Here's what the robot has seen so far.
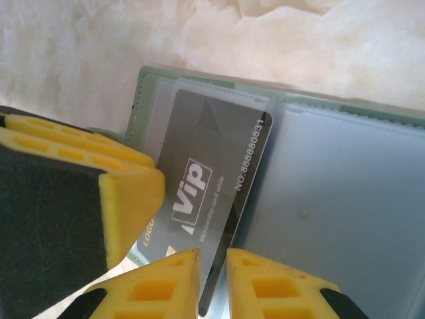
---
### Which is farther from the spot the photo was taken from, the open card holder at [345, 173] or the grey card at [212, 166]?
the grey card

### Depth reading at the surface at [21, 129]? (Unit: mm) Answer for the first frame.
99 mm

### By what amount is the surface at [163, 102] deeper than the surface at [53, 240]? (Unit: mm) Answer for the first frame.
52 mm

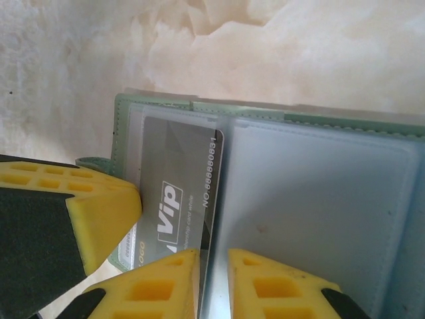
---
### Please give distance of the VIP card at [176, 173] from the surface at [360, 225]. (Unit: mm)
73 mm

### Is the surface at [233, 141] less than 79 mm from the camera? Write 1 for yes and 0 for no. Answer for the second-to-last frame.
0

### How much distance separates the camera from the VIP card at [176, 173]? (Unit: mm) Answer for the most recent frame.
116 mm

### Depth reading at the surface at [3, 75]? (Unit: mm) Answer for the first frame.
251 mm

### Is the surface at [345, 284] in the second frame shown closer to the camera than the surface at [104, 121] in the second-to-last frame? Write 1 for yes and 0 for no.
1

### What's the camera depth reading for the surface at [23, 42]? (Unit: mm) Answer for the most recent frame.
263 mm

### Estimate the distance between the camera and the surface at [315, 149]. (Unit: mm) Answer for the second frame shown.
78 mm

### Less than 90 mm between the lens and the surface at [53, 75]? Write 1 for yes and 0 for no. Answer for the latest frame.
0

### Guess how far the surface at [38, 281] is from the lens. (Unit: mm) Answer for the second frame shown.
98 mm

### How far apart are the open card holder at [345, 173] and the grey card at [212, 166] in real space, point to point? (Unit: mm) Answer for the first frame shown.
50 mm

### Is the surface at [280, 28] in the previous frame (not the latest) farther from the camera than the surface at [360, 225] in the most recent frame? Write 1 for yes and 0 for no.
1

